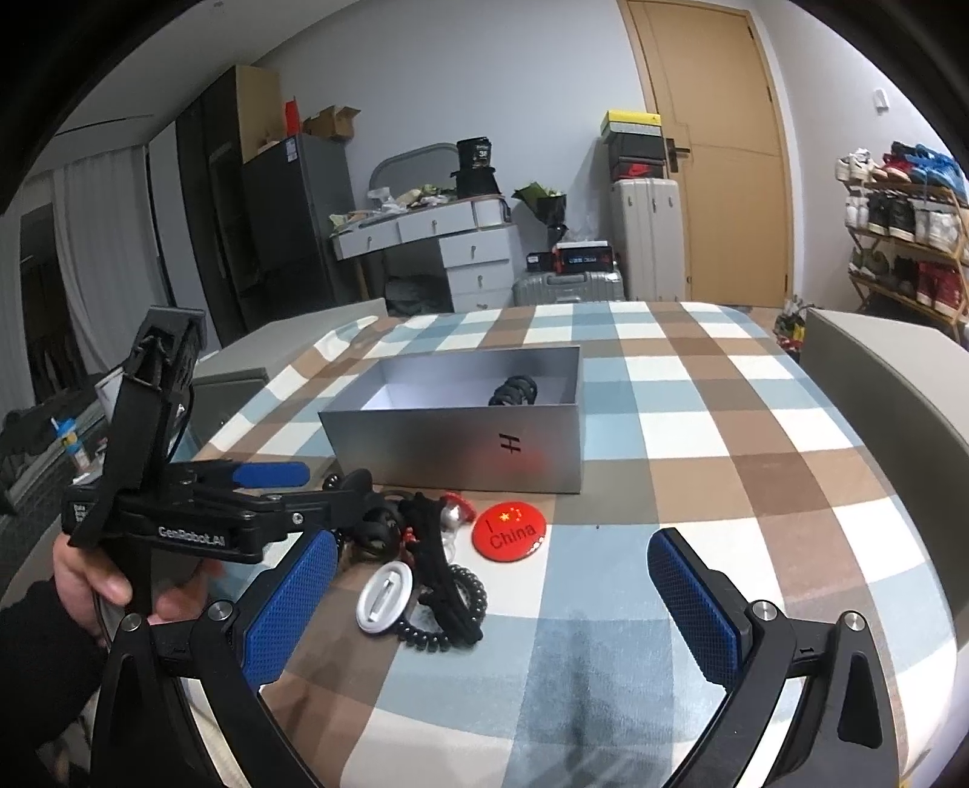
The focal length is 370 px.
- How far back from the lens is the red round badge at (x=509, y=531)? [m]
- It's 0.206 m away.
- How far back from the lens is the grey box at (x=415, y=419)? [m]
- It's 0.230 m away.
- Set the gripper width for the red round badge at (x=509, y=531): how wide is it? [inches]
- Close to 1.7 in.
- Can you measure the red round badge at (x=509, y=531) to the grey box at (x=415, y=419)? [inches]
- 3.5 in
